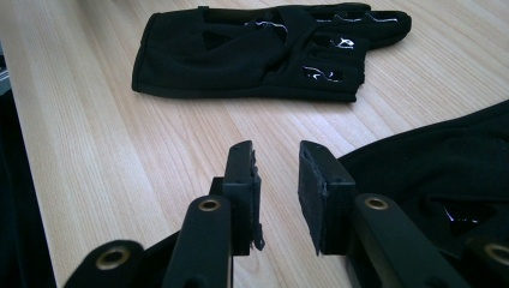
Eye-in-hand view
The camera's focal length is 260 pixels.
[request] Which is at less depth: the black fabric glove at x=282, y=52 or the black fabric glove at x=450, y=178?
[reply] The black fabric glove at x=450, y=178.
